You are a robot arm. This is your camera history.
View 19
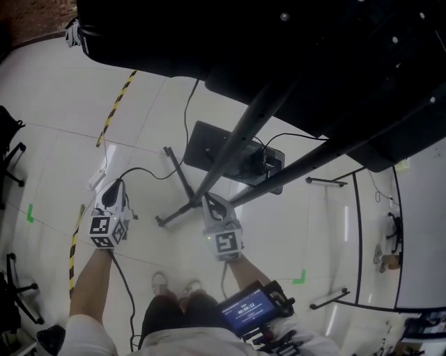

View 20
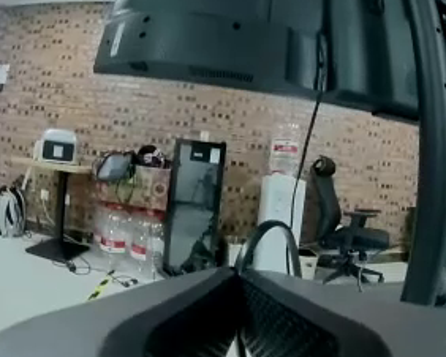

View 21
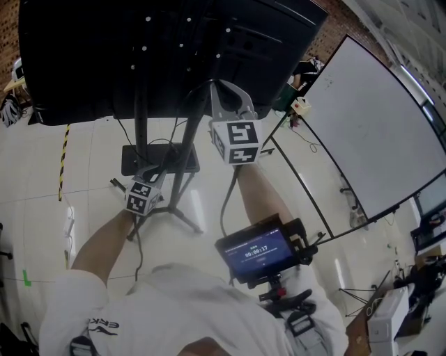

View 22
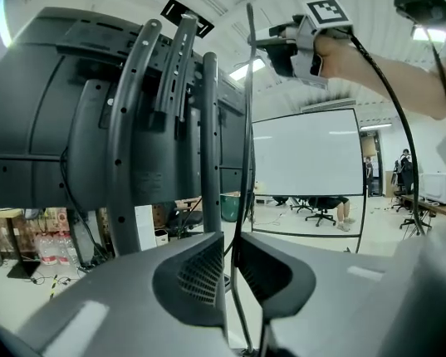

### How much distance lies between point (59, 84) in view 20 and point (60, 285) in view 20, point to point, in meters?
1.84

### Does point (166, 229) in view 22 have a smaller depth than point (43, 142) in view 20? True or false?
False

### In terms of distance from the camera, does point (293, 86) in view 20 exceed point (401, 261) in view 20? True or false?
False

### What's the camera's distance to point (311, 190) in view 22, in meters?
1.09

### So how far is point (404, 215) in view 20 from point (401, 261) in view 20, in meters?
0.53

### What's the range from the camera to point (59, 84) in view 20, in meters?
2.00

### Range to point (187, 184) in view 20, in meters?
1.73

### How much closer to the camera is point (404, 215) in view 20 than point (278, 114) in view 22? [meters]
0.92

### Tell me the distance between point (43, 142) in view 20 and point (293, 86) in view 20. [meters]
1.87

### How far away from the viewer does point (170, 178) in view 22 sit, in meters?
0.33

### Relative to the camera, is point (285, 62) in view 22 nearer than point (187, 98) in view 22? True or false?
True

